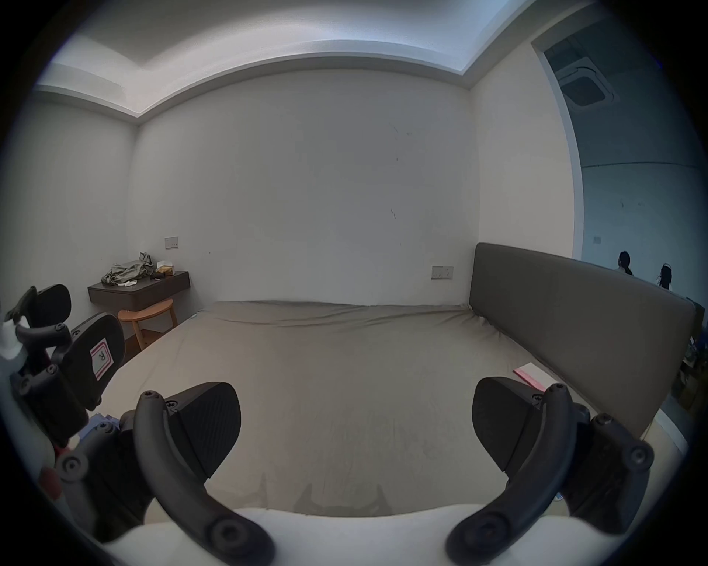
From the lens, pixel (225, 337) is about 951 millimeters away.
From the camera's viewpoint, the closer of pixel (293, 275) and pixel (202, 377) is pixel (202, 377).
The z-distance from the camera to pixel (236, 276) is 1415 millimeters.
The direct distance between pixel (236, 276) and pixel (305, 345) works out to 869 millimeters.
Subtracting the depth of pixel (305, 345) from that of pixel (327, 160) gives 294 millimeters.
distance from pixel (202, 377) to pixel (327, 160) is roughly 1405 millimeters
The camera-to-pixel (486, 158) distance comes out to 1159 millimeters.
